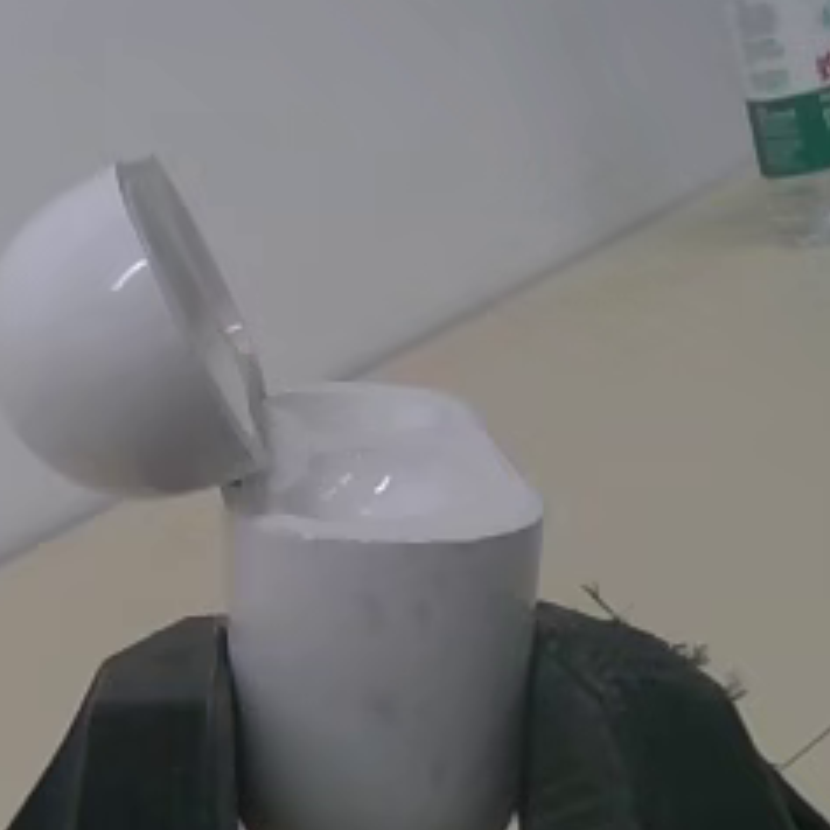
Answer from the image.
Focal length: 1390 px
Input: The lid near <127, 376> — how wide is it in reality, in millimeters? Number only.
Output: 16
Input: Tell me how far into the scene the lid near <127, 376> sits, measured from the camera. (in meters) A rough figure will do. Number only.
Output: 0.08
